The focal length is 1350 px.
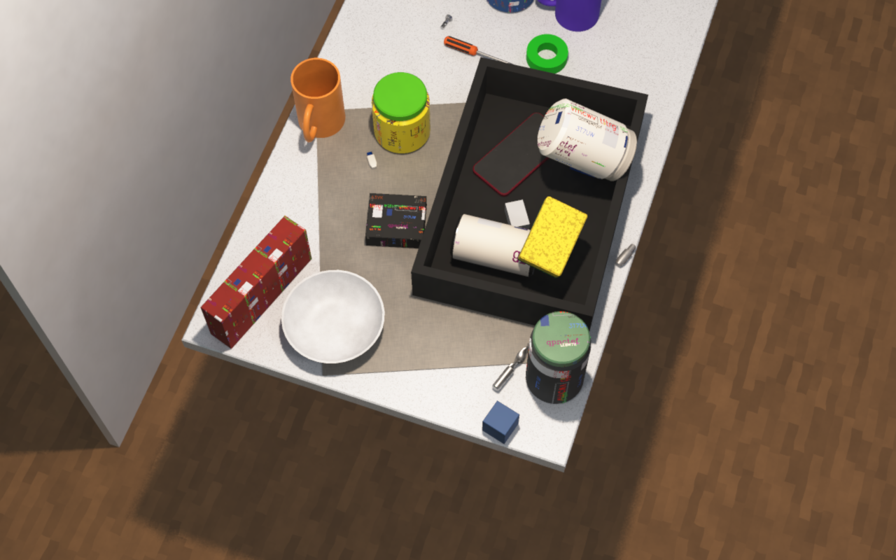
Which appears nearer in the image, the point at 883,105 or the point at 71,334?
the point at 71,334

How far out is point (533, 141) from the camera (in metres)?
2.065

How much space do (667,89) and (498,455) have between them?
0.800 metres

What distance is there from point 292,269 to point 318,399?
0.698 metres

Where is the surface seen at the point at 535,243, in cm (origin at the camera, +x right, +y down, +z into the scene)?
(12.3, -5.1, 189.1)

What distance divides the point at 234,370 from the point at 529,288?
87.2cm

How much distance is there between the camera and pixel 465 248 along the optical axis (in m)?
1.932

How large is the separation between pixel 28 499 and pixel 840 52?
1925mm

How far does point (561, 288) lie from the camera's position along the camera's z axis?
1962 millimetres

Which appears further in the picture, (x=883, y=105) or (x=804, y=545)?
(x=883, y=105)

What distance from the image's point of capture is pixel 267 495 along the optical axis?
8.262 ft

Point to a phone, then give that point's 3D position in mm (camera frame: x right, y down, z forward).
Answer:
(512, 158), at (98, -184, 2052)

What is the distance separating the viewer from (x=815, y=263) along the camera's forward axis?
2732mm

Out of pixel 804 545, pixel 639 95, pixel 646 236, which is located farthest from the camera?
pixel 646 236

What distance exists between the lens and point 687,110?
9.509 feet

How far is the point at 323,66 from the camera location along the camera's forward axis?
203.4 centimetres

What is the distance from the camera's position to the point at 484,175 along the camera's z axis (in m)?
2.039

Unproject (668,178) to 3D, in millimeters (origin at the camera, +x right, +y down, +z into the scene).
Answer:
(459, -211, 2822)
